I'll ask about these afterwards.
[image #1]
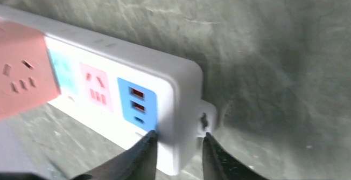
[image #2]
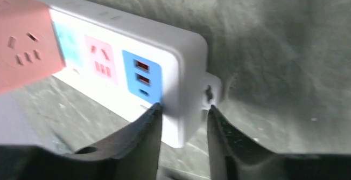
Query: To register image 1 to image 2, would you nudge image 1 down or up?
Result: up
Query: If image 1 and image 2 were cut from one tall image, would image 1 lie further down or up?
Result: up
